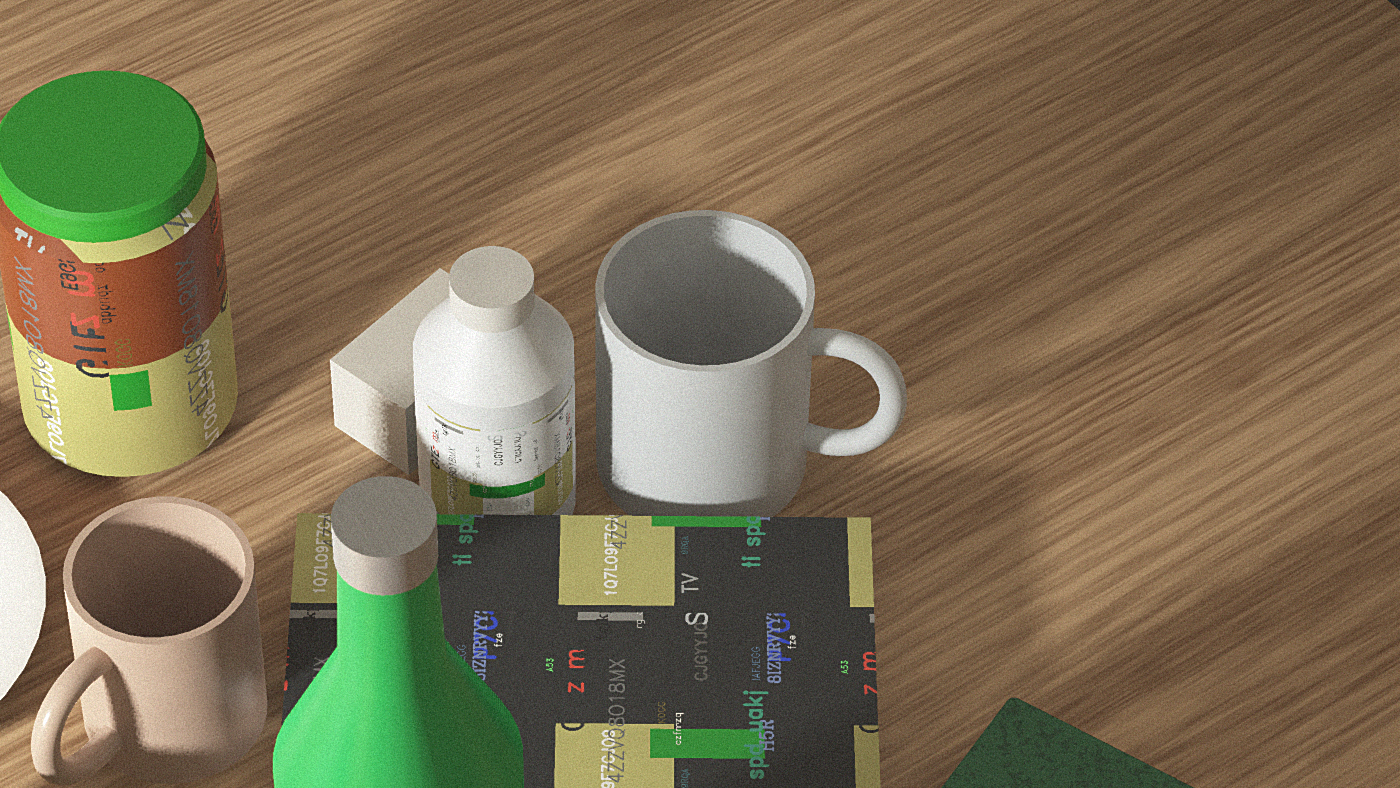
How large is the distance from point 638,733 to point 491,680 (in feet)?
0.187

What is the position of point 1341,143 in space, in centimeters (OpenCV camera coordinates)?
(25.9, -10.1, 177.9)

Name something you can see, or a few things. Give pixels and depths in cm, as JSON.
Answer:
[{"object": "jar", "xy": [115, 273], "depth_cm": 156.3}]

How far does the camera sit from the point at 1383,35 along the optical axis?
1821 mm

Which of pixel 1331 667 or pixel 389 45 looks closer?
pixel 1331 667

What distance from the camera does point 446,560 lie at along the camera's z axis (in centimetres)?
159.7

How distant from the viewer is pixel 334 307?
1.712 metres

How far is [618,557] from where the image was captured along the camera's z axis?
5.246ft

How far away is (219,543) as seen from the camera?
60.96 inches

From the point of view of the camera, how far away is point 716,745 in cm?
154.4

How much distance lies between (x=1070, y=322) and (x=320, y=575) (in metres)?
0.320

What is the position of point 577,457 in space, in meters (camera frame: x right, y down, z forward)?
(-0.046, 0.024, 1.663)

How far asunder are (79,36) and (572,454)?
1.074 feet

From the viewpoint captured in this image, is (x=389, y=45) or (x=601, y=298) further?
(x=389, y=45)

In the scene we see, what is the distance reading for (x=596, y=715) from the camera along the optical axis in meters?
1.552

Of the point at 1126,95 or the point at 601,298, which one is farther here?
the point at 1126,95

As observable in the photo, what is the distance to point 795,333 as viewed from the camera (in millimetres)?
1581

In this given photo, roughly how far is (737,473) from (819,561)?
46mm
